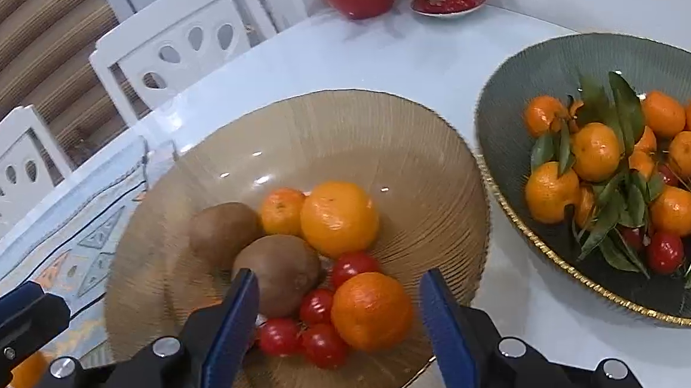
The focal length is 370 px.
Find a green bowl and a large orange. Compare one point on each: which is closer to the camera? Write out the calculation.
Green bowl: pixel (550, 67), depth ≈ 26.0 cm
Large orange: pixel (371, 314), depth ≈ 18.3 cm
Compare the depths: 18.3 < 26.0
Closer: large orange
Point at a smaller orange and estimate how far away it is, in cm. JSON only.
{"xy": [546, 113], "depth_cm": 24.2}
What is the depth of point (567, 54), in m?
0.26
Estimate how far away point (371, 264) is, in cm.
22.9
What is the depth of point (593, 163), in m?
0.18
